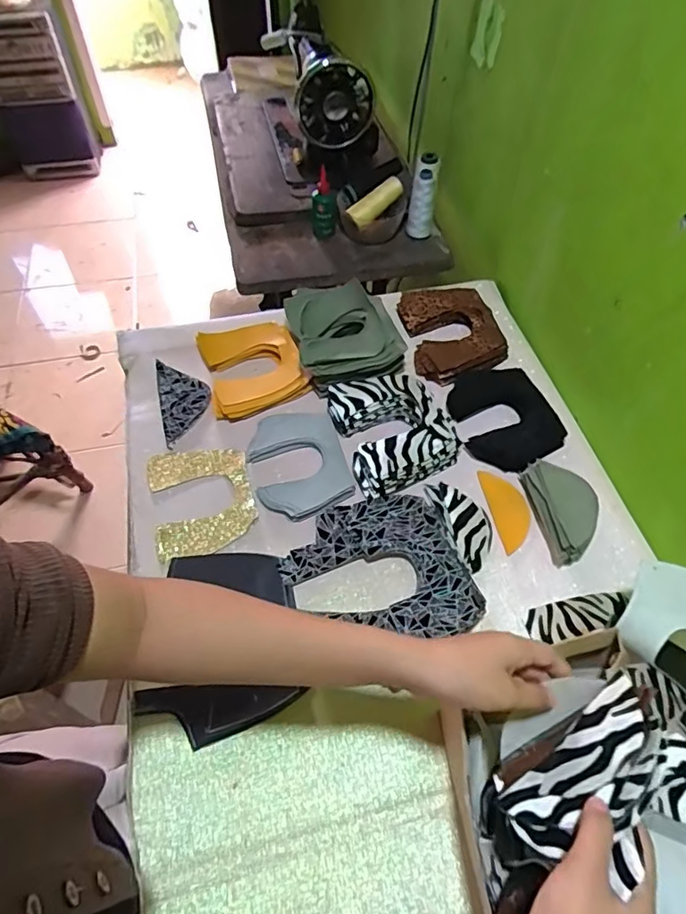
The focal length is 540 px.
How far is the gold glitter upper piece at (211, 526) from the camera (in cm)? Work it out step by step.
Opposite edges: (202, 450), (202, 555)
Actual size: about 13.1 cm
Size in the image = 555 - 450 = 105 px
Depth = focal length * actual size / size in the image = 540 * 13.1 / 105 = 67.4 cm
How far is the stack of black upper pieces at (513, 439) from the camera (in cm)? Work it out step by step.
Opposite edges: (461, 374), (523, 472)
Actual size: about 15.7 cm
Size in the image = sqrt((523 - 461)^2 + (472 - 374)^2) = 116 px
Depth = focal length * actual size / size in the image = 540 * 15.7 / 116 = 73.1 cm
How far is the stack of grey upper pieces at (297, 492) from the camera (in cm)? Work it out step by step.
Opposite edges: (275, 414), (313, 515)
Actual size: about 13.8 cm
Size in the image = sqrt((313 - 275)^2 + (515 - 414)^2) = 108 px
Depth = focal length * actual size / size in the image = 540 * 13.8 / 108 = 69.0 cm
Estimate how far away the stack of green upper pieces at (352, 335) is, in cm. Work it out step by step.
Opposite edges: (300, 362), (401, 335)
Actual size: about 15.3 cm
Size in the image = sqrt((401 - 300)^2 + (362 - 335)^2) = 105 px
Depth = focal length * actual size / size in the image = 540 * 15.3 / 105 = 78.7 cm
